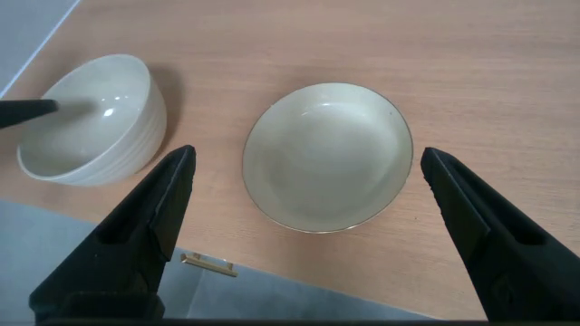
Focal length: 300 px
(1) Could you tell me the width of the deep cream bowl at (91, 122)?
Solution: Approx. 14.2 centimeters
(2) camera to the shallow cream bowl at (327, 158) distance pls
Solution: Approx. 28.2 centimeters
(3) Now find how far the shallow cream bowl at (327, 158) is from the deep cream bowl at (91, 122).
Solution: Approx. 27.7 centimeters
